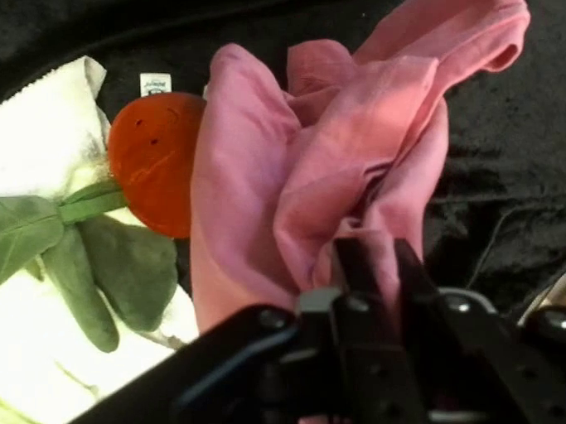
Input: Using depth, how far is point (104, 51) from point (446, 315)? No need to be exact.
Output: 12in.
Input: Which one is more in the foreground, point (101, 414) or point (380, 330)?
Output: Point (101, 414).
Input: Range to point (166, 327)? No need to be exact.
Output: 15in.
